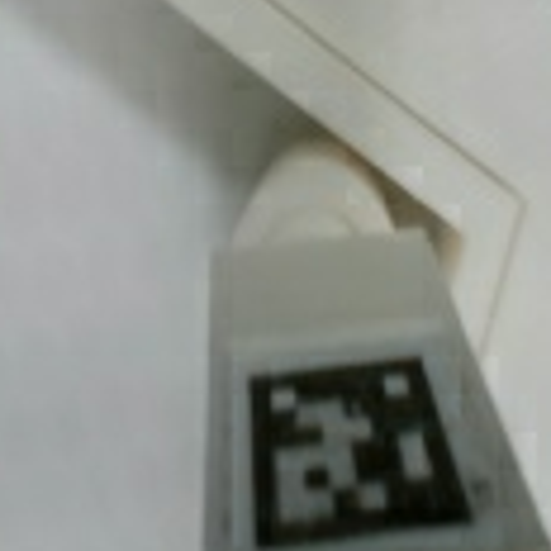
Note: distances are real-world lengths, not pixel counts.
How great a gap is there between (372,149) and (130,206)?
0.054m

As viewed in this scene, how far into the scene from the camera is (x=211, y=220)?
148mm

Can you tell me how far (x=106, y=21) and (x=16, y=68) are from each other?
0.060ft

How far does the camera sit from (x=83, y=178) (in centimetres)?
15.0

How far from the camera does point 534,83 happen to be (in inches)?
4.57

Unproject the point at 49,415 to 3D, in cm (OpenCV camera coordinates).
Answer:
(-4.6, 1.6, 15.5)

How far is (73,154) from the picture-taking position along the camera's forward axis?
14.9cm

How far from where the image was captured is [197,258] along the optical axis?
0.150 metres

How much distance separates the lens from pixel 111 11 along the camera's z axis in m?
0.146

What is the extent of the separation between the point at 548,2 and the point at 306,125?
48 millimetres

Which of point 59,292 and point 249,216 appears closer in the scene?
point 249,216

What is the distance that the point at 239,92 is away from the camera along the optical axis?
0.478 feet

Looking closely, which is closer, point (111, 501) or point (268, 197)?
point (268, 197)

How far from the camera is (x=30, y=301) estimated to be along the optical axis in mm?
153

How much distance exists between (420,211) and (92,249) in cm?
6.7

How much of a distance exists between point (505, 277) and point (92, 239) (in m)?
0.080

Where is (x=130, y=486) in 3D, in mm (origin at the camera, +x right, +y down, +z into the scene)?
(-30, 24, 156)

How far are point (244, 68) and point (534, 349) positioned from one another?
62 millimetres

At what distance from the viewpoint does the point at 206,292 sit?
5.92 inches

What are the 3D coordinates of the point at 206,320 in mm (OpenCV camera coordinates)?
(-14, 5, 151)

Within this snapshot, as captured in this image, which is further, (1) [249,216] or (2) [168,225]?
(2) [168,225]
